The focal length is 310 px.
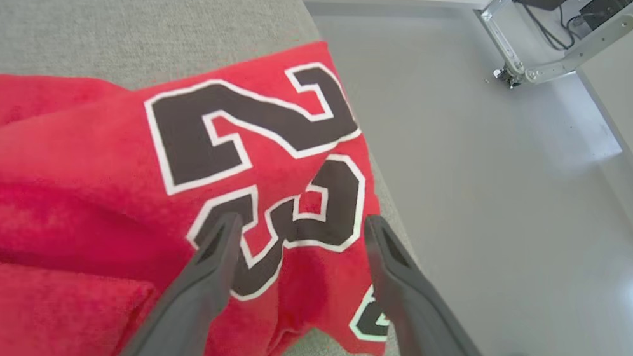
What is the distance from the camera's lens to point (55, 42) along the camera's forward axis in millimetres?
179

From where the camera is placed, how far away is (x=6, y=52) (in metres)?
0.164

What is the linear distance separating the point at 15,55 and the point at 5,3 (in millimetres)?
49

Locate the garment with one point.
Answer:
(51, 193)

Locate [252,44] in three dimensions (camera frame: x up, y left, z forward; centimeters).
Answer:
(10.7, 5.1, 24.3)

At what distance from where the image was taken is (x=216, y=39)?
230mm

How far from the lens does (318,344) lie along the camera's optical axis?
6.86 inches

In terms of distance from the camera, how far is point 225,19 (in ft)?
0.806

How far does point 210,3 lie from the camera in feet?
0.813

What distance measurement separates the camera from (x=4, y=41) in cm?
16.7

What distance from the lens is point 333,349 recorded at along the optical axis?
175 millimetres

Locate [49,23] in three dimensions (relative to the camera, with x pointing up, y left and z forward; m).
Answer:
(0.100, 0.173, 0.184)
